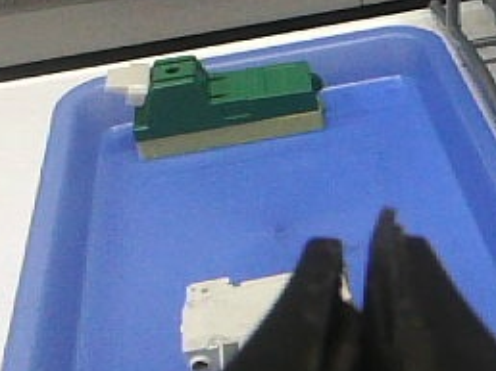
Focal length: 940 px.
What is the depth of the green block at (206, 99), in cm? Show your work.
Real size ≈ 11.4 cm
Edge pixels: (135, 112), (319, 81)
Size in pixels = sqrt((319 - 135)^2 + (112 - 81)^2) = 187 px
Distance = focal length * real size / size in pixels = 940 * 11.4 / 187 = 57.3 cm
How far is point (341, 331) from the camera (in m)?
0.10
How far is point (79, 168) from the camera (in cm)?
56.8
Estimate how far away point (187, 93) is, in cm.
57.4
